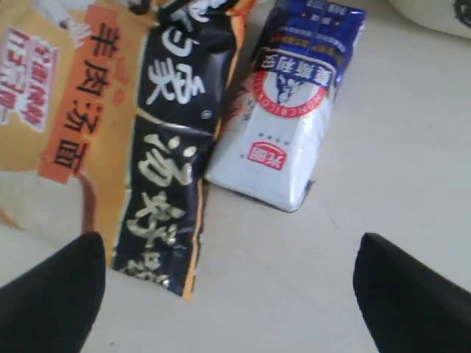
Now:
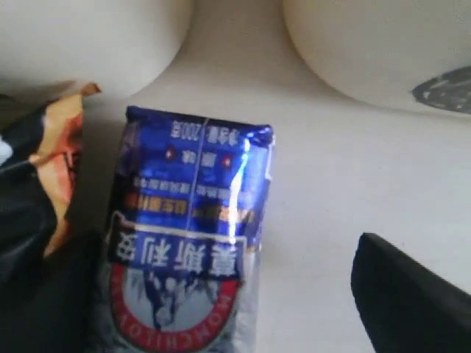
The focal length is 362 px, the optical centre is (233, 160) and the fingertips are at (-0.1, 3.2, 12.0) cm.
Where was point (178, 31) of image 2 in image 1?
out of view
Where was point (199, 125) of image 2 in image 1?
[324, 2]
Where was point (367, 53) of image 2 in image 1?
out of view
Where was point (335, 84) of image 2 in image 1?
[403, 7]
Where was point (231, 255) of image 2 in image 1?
[327, 74]
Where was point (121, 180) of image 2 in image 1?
[269, 31]
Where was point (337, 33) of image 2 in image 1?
out of view
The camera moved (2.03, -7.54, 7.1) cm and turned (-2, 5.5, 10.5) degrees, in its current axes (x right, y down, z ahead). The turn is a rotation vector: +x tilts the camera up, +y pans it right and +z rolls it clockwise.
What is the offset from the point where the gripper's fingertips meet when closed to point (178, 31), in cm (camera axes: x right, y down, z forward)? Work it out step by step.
Match in image 1: out of view, so can't triangulate
Depth ≈ 13.7 cm
Right of the camera = (x - centre x) × depth / focal length = (178 - 233) × 13.7 / 362 = -2.1 cm
Down from the camera = (y - centre y) × depth / focal length = (31 - 160) × 13.7 / 362 = -4.9 cm
From the fingertips = (right, down, depth) - fingertips = (-2.1, -4.9, 13.7) - (-0.1, 3.2, 12.0) = (-2.0, -8.1, 1.7) cm
Between the fingers? no
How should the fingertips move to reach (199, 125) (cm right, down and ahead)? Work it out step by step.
Match in image 1: (324, 2)
Lens distortion: small
Corrected for the turn = (324, 2) rotated by (2, -5.5, -10.5) degrees = (258, -22)
Shift in y = -22 - 125 = -147 px
Pixels from centre = -22 - 160 = -182 px
Depth = (focal length × move down - pixels from centre × move ahead) / shift = (362 × (-7.54) - (-182) × 7.1) / (-147) = (-2729.48 - (-1292.2)) / (-147) = -1437.28 / (-147) = 9.8 cm
Right of the camera = (x - centre x) × depth / focal length = (199 - 233) × 9.8 / 362 = -0.9 cm
Down from the camera = (y - centre y) × depth / focal length = (125 - 160) × 9.8 / 362 = -0.9 cm
From the fingertips = (right, down, depth) - fingertips = (-0.9, -0.9, 9.8) - (-0.1, 3.2, 12.0) = (-0.8, -4.1, -2.2) cm
Between the fingers? no
